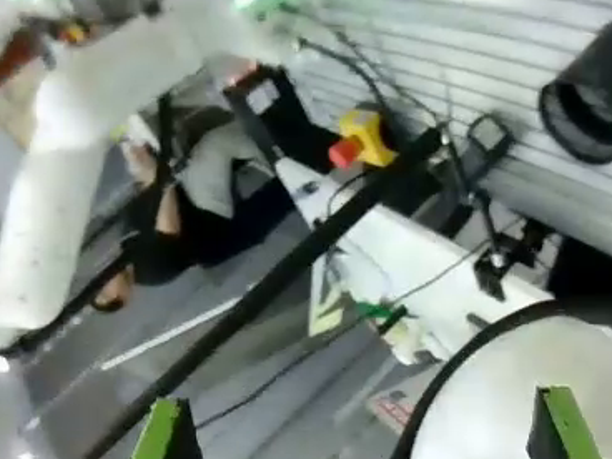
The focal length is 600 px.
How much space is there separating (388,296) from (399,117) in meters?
0.40

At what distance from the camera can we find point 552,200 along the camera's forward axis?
0.71m

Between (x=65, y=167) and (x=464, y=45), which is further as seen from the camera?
(x=65, y=167)

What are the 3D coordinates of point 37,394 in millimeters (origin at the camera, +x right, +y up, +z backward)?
(-1897, -1141, -3864)

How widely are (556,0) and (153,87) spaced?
1.663ft

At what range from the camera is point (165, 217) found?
2645mm

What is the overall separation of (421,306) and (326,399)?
7.098 feet

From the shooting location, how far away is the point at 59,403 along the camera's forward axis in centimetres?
374.4

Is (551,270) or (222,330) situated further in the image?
(551,270)

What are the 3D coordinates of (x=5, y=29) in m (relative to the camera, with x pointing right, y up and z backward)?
(-1.183, 0.796, -2.100)

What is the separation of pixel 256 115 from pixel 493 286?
5.347 feet

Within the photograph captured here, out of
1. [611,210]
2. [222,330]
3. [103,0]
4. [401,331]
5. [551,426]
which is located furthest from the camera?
[103,0]

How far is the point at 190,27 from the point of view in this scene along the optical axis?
0.77 meters

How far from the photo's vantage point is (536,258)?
0.76 metres

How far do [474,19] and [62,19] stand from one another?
6.098 ft

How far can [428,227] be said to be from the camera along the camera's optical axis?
88.3 centimetres

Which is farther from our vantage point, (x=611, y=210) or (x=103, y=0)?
(x=103, y=0)

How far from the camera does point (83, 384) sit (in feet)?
12.47

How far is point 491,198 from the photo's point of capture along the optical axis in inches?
31.95

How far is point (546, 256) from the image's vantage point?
759 mm

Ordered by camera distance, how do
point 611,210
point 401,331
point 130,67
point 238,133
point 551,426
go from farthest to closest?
1. point 238,133
2. point 401,331
3. point 130,67
4. point 611,210
5. point 551,426

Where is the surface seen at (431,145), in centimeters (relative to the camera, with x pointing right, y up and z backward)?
(12.7, 8.6, -60.2)

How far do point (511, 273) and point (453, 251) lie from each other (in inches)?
3.54
